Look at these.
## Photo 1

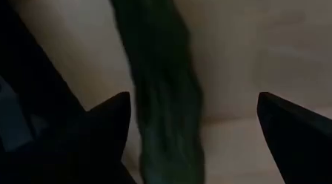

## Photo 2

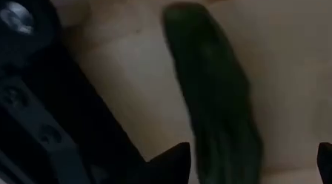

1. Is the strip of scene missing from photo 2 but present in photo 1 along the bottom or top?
bottom
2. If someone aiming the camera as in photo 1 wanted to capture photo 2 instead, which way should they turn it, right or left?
left
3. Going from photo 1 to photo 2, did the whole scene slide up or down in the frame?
down
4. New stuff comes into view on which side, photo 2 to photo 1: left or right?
right
